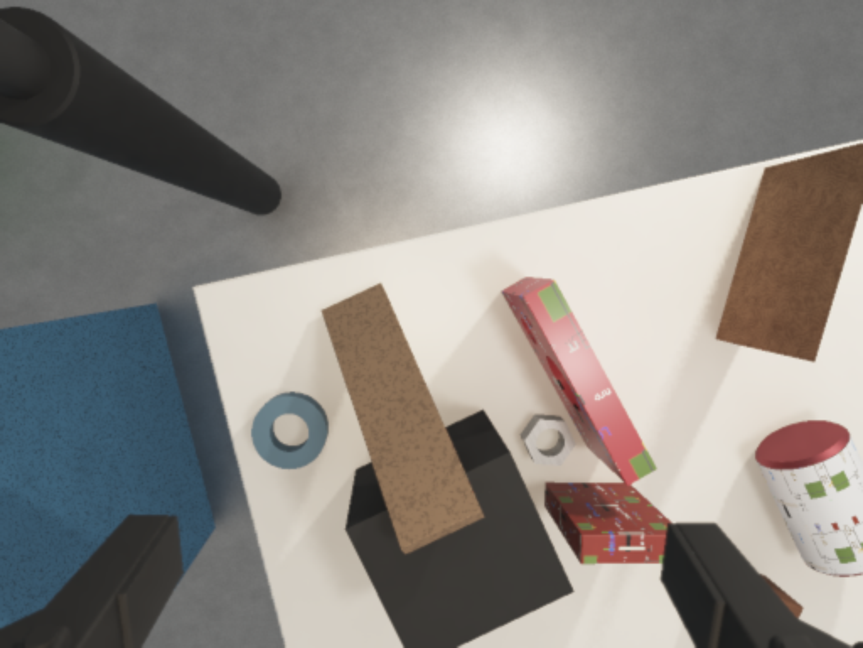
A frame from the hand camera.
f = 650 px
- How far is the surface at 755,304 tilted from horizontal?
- 90°.
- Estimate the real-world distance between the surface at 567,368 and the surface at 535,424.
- 10.1 centimeters.
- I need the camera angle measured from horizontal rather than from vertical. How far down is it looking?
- 84°.
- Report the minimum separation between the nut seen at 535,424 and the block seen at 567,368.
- 0.8 centimeters.
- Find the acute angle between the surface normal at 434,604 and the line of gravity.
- 0°.
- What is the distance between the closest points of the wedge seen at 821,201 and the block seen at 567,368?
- 11.9 centimeters.
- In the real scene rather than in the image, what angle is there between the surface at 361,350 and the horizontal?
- 45°.
